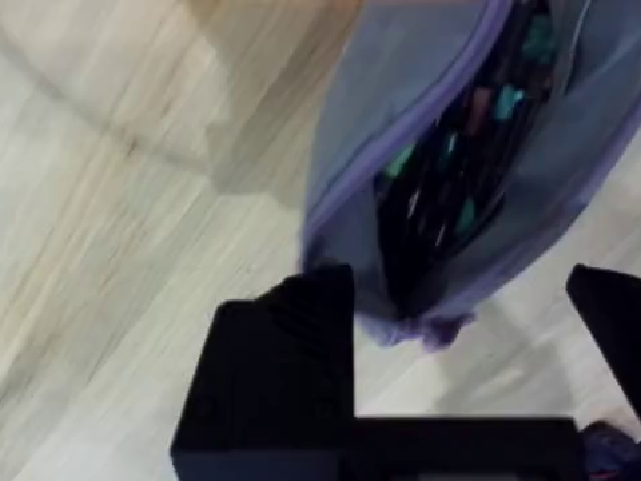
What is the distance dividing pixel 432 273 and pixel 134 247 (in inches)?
6.68

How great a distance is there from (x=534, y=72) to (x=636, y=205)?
5.71 inches

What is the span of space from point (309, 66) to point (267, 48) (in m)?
0.021

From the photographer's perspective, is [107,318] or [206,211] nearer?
[206,211]

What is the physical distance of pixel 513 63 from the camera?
22.0 cm

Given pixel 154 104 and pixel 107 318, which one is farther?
pixel 107 318

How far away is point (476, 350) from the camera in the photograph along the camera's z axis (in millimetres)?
360

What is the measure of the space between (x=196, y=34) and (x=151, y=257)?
0.129 metres

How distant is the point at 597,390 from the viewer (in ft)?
1.316

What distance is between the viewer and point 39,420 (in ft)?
1.154

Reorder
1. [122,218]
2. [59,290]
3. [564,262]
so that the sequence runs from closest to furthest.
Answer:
[122,218] → [59,290] → [564,262]

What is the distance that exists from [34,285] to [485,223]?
257 millimetres

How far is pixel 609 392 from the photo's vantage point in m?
0.404

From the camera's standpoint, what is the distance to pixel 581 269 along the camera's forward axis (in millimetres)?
183

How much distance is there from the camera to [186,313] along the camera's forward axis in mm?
316

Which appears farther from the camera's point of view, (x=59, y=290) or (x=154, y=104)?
(x=59, y=290)

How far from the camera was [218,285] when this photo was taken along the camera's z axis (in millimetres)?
306

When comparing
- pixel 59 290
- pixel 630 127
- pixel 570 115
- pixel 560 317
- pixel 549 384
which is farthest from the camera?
pixel 549 384

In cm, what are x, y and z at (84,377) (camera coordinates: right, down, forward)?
(-15.7, 9.2, 33.5)

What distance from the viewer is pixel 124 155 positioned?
0.258m

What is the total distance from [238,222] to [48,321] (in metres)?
0.135

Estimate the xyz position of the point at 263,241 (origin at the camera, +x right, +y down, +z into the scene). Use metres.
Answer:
(-0.034, 0.000, 0.293)

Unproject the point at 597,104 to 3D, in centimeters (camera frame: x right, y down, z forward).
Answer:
(10.9, -5.4, 18.6)
